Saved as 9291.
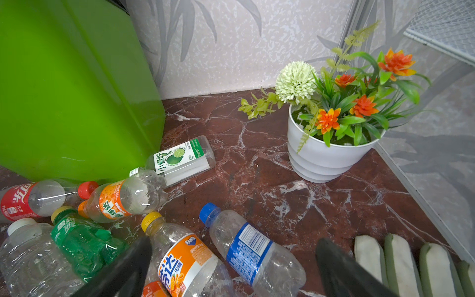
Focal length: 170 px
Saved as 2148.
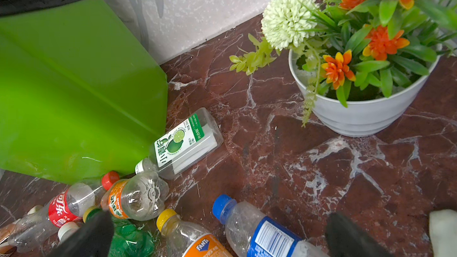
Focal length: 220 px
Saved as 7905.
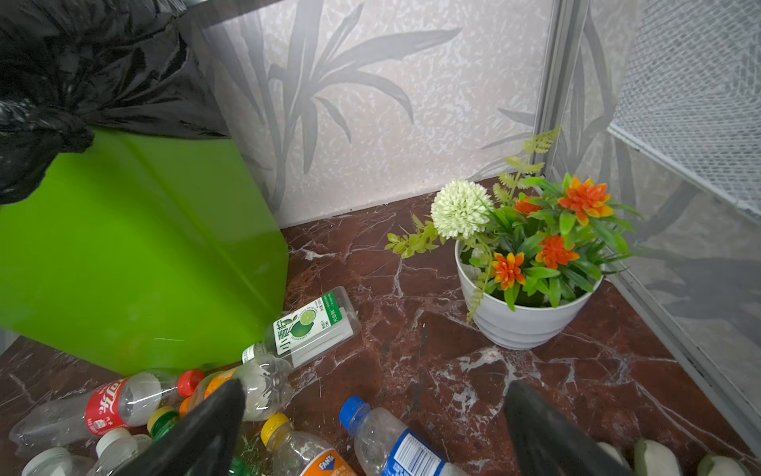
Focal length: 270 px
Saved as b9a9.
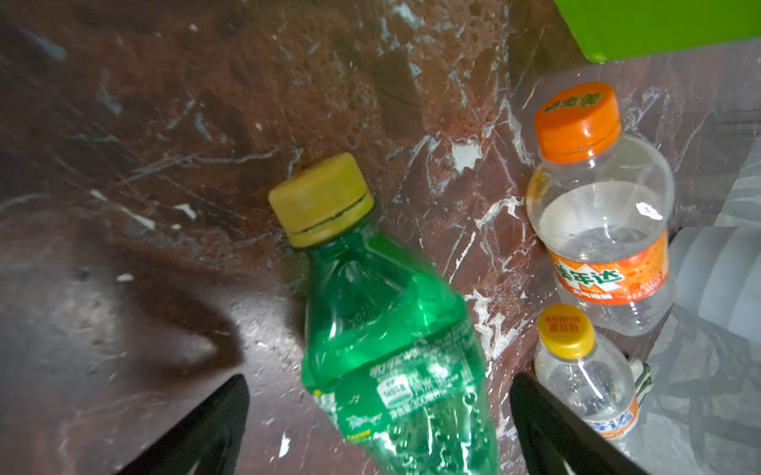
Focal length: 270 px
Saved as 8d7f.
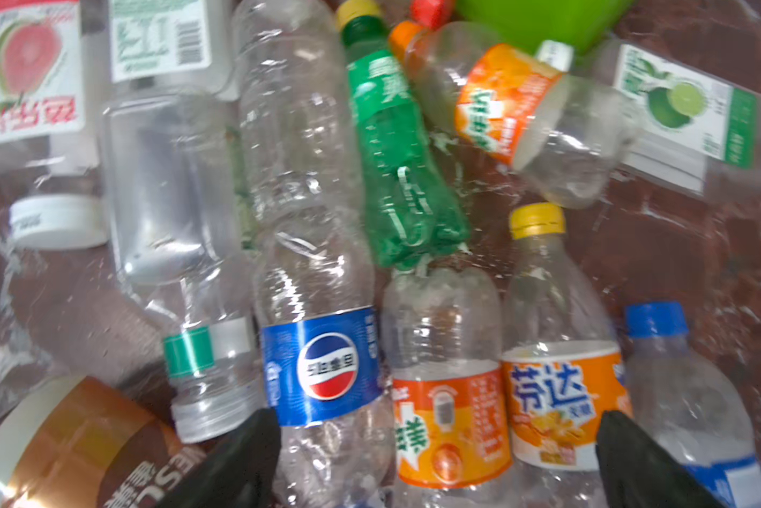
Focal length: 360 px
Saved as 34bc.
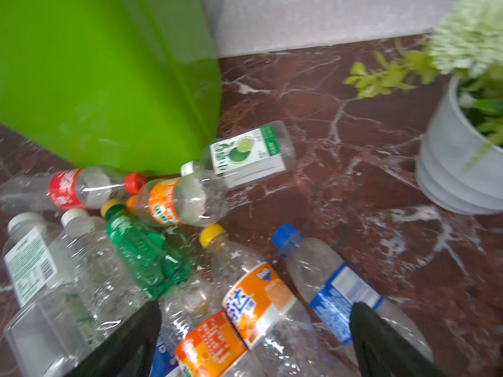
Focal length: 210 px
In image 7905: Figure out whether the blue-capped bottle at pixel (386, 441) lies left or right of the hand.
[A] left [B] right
B
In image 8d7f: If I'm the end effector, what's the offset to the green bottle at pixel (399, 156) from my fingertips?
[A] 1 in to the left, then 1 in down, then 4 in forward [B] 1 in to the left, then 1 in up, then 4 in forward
B
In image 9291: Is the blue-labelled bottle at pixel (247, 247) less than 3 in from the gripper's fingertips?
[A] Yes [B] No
B
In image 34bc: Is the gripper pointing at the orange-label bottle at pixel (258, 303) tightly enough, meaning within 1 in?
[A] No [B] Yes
A
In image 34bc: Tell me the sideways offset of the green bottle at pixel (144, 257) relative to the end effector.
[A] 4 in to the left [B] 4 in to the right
A
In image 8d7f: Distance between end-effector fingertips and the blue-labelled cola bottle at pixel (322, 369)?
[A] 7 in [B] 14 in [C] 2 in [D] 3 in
D
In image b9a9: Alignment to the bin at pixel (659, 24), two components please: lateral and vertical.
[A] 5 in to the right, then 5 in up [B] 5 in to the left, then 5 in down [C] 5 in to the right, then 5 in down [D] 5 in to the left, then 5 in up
A
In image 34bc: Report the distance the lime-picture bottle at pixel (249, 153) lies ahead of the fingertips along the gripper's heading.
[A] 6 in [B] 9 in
B
